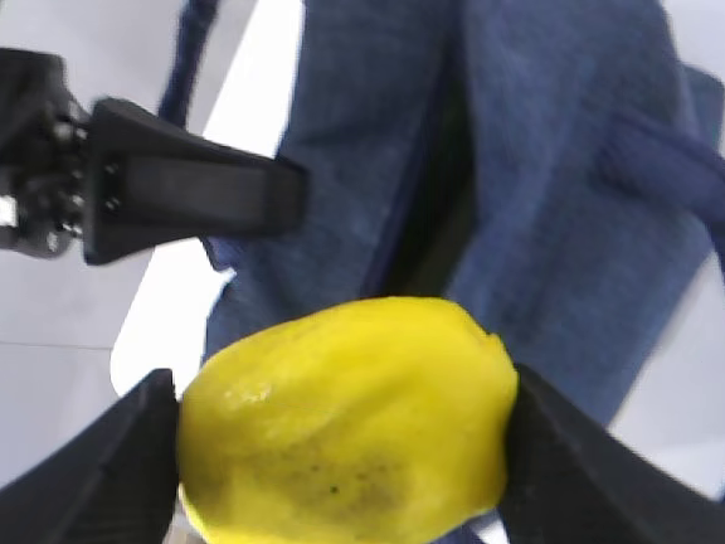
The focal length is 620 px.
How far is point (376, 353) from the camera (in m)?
0.103
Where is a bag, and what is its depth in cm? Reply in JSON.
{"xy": [530, 188], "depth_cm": 17.4}
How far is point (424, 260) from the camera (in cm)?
20.6
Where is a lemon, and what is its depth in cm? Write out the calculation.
Position in the image: (348, 428)
Edges: (179, 439), (508, 418)
Size in pixels = √((508 − 179)² + (439 − 418)²) = 330 px
Real size ≈ 5.6 cm
Distance from the camera = focal length × real size / size in pixels = 620 × 5.6 / 330 = 10.5 cm
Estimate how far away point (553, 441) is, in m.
0.091
